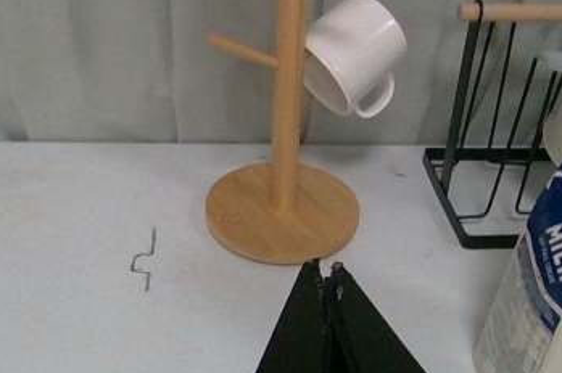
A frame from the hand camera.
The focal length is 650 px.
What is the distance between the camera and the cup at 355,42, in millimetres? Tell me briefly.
The z-distance from the camera to the cup at 355,42 is 461 millimetres.
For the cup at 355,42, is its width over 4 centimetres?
yep
